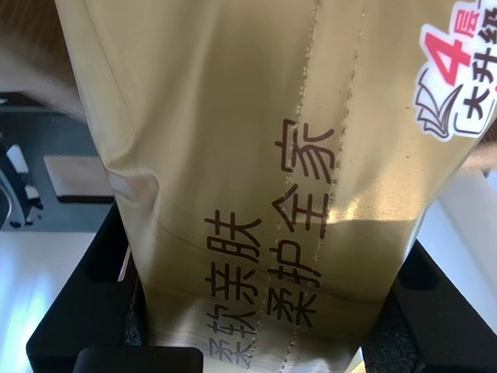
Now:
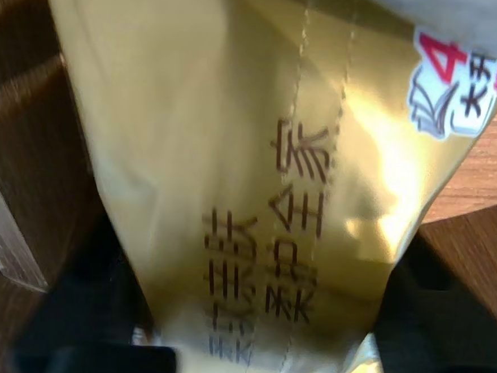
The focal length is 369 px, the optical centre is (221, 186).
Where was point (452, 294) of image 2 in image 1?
on the gripper
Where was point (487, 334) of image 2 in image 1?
on the gripper
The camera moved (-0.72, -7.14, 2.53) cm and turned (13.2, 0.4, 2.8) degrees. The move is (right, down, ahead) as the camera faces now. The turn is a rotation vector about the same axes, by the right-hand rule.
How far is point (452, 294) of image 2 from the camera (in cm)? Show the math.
Same point in image 1: it moves with the camera, so can't triangulate
Depth ≈ 7.4 cm
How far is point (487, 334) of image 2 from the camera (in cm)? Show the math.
Same point in image 1: it moves with the camera, so can't triangulate
Depth ≈ 6.7 cm
